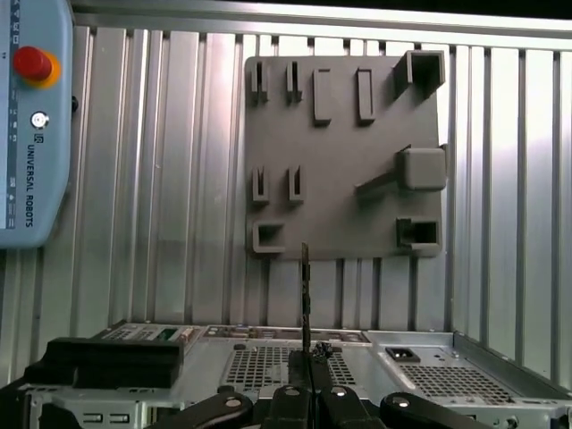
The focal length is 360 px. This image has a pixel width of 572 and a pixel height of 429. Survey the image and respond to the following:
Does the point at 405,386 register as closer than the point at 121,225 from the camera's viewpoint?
Yes

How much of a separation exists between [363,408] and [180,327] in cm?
28.4

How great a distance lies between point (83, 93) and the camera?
1.228 ft

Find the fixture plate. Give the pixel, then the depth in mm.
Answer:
[344,152], 376 mm

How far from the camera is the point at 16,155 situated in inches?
13.31

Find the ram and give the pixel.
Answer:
(305, 290)

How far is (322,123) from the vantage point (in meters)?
0.37

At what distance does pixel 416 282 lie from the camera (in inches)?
14.95

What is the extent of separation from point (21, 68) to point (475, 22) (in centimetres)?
46.7

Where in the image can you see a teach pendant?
(31, 125)

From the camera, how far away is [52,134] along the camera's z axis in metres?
0.34

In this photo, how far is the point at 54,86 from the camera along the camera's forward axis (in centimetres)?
33.8

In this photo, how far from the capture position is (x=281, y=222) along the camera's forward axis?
33.3 cm

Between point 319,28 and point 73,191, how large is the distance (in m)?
0.32

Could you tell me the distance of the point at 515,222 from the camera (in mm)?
384

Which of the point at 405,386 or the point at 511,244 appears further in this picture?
the point at 511,244

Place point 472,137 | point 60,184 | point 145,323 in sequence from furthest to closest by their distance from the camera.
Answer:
point 472,137 → point 145,323 → point 60,184

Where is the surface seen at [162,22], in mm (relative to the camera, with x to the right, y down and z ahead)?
(-134, -215, 383)

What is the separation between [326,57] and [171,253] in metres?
0.27

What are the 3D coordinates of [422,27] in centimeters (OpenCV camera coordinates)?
(15.5, -21.6, 39.4)
